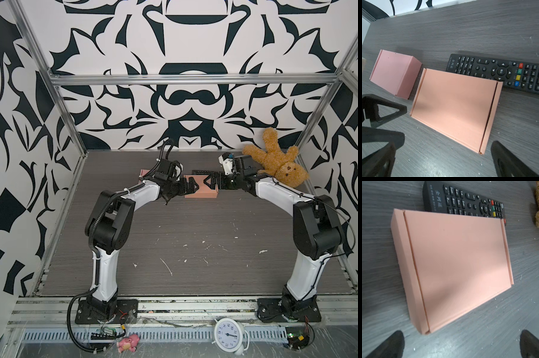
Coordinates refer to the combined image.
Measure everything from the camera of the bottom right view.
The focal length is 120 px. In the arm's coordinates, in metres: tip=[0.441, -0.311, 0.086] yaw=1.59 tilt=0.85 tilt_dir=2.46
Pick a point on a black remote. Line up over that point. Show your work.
Black remote: pixel (463, 198)
Where the gripper would land: (443, 329)
Offset right in the picture ≈ 0.038 m
Offset up in the picture ≈ 0.156 m
Picture right, in the arm's axes = (cos(yaw), sin(yaw)) = (cos(1.59), sin(1.59)) = (-0.019, 1.000)
Picture up, in the arm's axes = (-sin(yaw), cos(yaw)) = (-1.000, -0.019)
Move = offset right × picture right + offset up × picture up = 0.038 × (-0.019, 1.000) + 0.156 × (-1.000, -0.019) = (-0.157, 0.035) m
Goal = tip + move = (0.441, -0.311) + (-0.157, 0.035) = (0.284, -0.276) m
Distance to move = √((-0.157)² + 0.035²) = 0.161 m
Lined up to begin with (within 0.02 m)? 0.161 ≥ 0.02, so no
